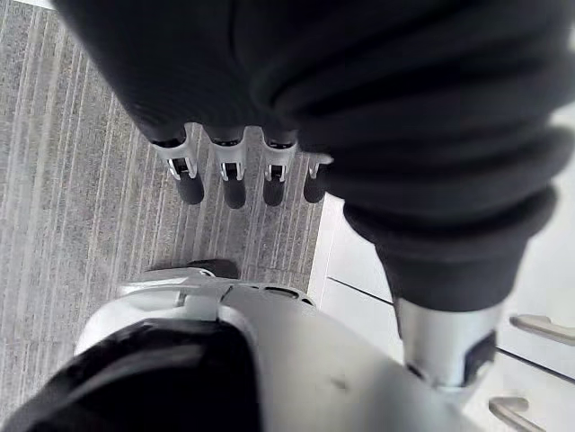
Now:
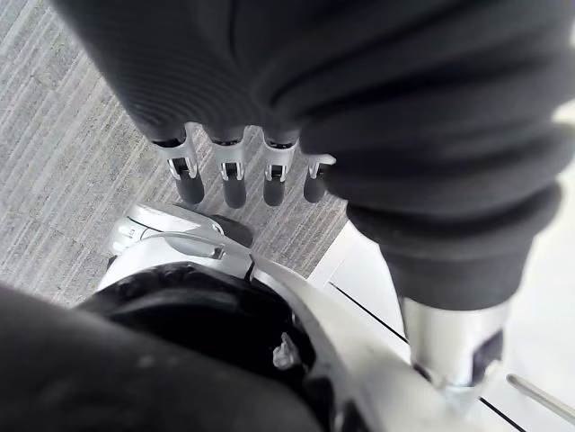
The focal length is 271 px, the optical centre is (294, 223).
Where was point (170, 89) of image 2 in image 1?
on the gripper
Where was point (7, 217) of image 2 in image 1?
[8, 349]
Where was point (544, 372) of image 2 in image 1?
[533, 299]
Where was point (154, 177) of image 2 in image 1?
[121, 254]
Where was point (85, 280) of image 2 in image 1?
hidden
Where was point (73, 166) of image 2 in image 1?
[44, 278]
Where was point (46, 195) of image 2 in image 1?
[32, 315]
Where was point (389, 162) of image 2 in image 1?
on the gripper
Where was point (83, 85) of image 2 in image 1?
[20, 201]
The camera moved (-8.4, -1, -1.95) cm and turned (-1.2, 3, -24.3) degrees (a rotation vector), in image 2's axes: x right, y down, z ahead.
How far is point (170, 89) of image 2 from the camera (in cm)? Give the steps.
In image 1: it moves with the camera, so can't triangulate
Depth by eye ≈ 7.3 cm
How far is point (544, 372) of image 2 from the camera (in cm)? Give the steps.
In image 1: (533, 299)
Lens distortion: small
Without the rotation = (533, 299) rotated by (1.2, -3, 24.3) degrees = (459, 374)
Shift in x = 459 - 544 = -85 px
Pixels from centre = 459 - 294 = 165 px
Depth = (focal length · move right - pixels from centre · move ahead) / shift = (271 · (-8.4) - 165 · (-1.95)) / (-85) = (-2276.4 - (-321.75)) / (-85) = -1954.65 / (-85) = 23.0 cm
